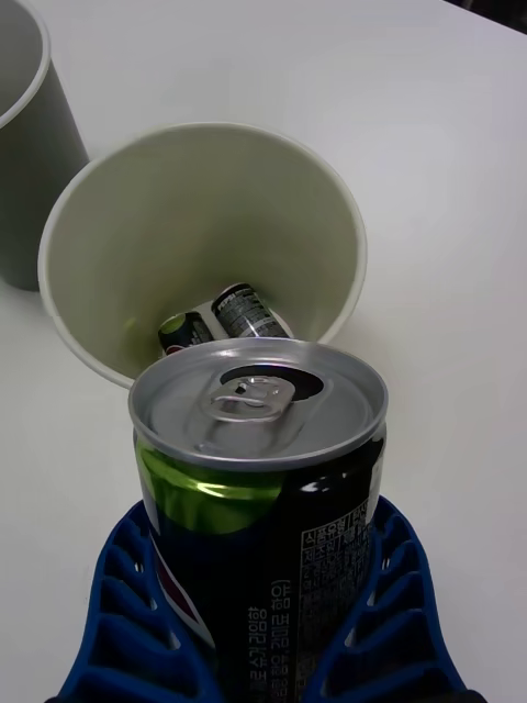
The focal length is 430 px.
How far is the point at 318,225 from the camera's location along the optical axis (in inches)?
12.98

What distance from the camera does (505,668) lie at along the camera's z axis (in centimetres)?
37.8

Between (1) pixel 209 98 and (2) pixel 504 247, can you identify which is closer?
(2) pixel 504 247

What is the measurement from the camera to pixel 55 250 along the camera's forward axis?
27.7 centimetres

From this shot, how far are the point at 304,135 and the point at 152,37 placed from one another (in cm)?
31.4

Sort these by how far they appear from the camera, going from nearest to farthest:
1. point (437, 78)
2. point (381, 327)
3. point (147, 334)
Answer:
1. point (147, 334)
2. point (381, 327)
3. point (437, 78)

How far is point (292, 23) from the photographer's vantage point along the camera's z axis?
2.214ft

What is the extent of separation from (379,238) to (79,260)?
1.203ft

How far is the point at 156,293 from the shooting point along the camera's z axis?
43.2 centimetres

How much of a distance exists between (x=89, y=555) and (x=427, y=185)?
583mm

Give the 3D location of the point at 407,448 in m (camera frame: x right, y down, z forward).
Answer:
(0.154, 0.097, 0.447)

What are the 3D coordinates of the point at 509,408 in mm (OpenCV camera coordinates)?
(269, 57, 459)

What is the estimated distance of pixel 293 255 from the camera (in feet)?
1.278

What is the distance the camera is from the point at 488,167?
566 millimetres

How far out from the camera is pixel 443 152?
577 mm

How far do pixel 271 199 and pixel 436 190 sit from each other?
315mm

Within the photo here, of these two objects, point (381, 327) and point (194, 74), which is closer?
point (381, 327)

